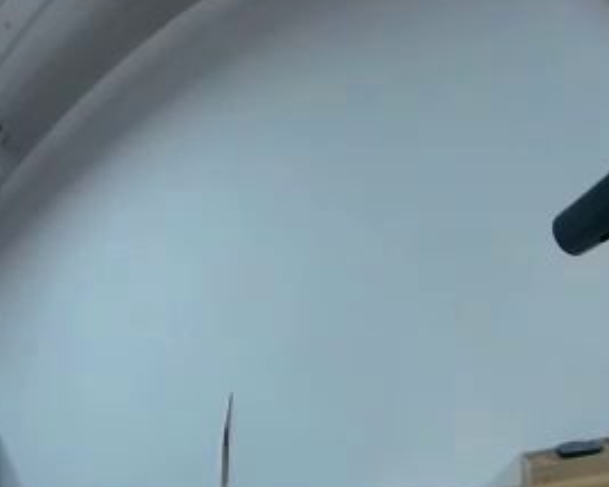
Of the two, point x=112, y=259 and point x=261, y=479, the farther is point x=112, y=259.
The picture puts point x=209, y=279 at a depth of 106.1 centimetres.
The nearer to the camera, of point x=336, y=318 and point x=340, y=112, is point x=336, y=318.
